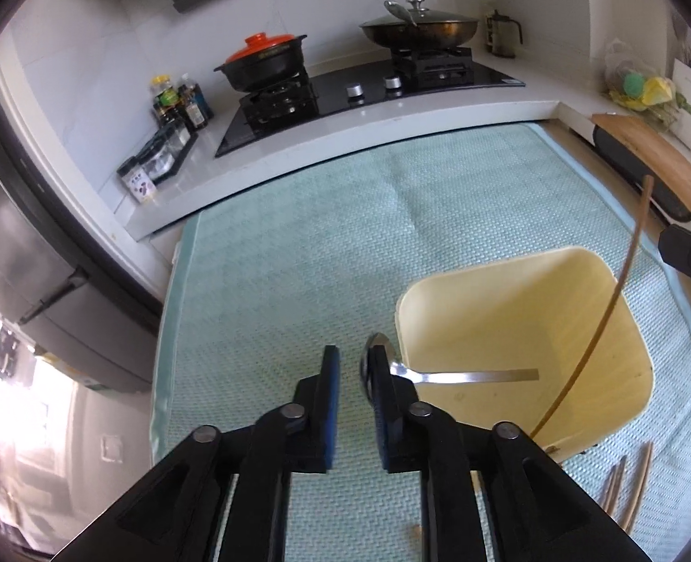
How far does the camera sit from pixel (197, 213)?
529mm.

Of pixel (150, 128) and pixel (316, 520), is the latter farther from the camera? True or false?
False.

the depth at pixel (533, 419)?
186mm.

Work out how far pixel (208, 366) is from the camera's viewpoint.
320mm.

